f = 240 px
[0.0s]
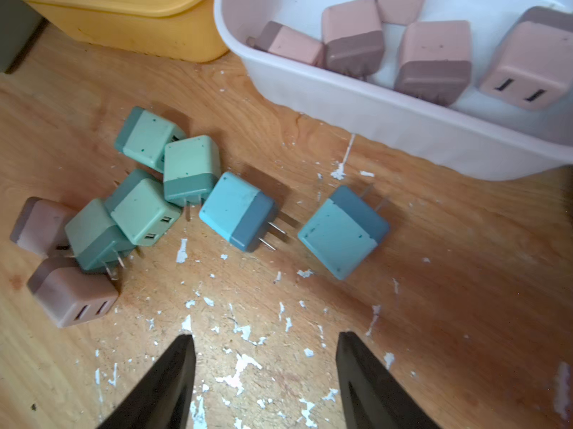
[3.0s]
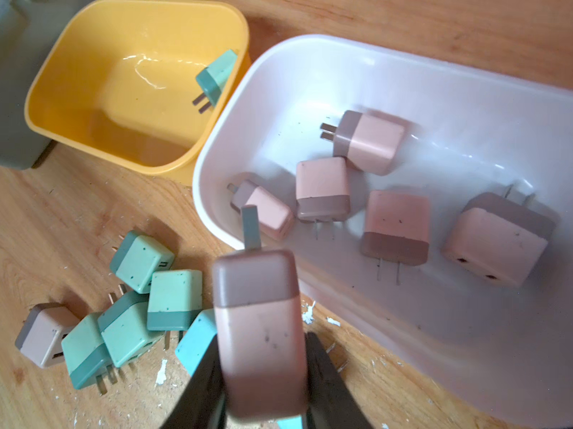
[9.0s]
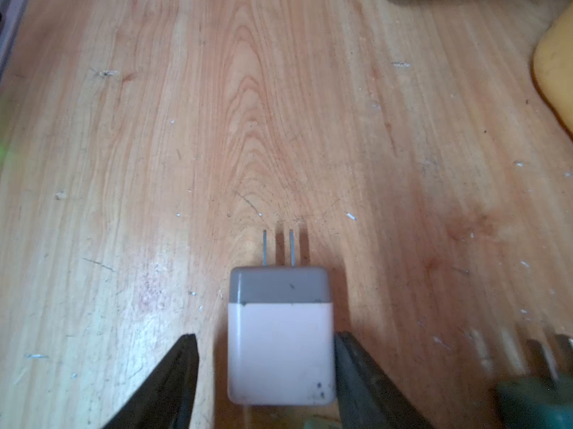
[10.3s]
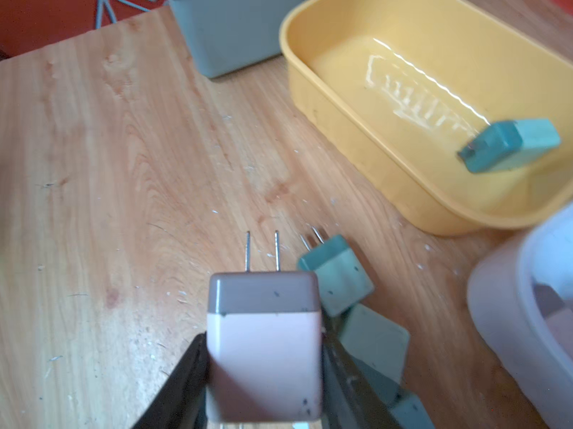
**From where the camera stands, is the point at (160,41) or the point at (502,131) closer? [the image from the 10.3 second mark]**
the point at (502,131)

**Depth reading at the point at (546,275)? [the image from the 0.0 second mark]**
165 millimeters

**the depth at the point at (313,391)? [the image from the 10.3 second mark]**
80 millimeters

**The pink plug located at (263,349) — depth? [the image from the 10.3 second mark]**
80 millimeters

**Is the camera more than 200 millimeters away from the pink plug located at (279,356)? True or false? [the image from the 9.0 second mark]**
false

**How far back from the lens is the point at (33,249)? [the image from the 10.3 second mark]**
206 millimeters

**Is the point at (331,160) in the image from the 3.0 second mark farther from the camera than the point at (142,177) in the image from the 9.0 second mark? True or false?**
true

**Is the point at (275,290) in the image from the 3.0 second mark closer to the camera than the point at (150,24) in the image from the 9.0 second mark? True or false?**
true

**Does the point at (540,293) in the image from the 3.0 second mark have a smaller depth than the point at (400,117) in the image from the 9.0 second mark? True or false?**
false

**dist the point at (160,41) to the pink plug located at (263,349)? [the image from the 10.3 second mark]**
380 millimeters

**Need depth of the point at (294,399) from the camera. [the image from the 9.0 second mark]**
85 millimeters

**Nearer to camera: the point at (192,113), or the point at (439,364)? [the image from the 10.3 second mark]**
the point at (439,364)

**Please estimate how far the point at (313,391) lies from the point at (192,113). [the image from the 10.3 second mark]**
273 millimeters

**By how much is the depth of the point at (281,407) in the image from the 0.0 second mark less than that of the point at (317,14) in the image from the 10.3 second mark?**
73 millimeters

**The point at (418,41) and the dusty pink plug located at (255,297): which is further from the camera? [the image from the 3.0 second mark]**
the point at (418,41)

